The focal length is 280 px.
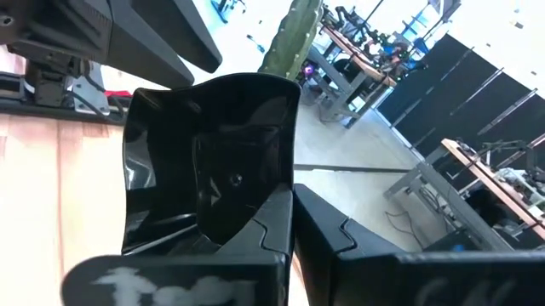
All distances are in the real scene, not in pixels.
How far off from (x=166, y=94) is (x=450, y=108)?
16.620ft

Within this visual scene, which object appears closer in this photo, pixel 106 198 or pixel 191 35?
pixel 191 35

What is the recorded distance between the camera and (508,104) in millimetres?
3798

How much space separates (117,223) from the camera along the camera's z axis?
37.3 cm

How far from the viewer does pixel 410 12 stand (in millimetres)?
4129

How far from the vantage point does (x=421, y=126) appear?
4.572m

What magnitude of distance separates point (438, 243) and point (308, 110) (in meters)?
2.009

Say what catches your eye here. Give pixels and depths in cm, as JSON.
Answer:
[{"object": "mini shaped plate", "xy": [213, 162], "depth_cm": 14.2}]

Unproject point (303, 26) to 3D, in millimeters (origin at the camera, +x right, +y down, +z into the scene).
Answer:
(49, -184, 409)

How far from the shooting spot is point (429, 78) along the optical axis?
4.442 metres

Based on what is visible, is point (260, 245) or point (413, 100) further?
point (413, 100)

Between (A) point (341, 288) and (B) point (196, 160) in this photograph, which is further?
(B) point (196, 160)

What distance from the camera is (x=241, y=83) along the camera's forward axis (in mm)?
121

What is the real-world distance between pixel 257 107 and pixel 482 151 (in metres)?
3.503

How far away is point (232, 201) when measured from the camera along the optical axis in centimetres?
13.7

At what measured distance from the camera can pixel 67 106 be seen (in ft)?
1.415

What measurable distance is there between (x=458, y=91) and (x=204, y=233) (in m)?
5.073

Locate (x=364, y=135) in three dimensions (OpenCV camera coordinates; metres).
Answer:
(1.368, -0.226, 4.017)
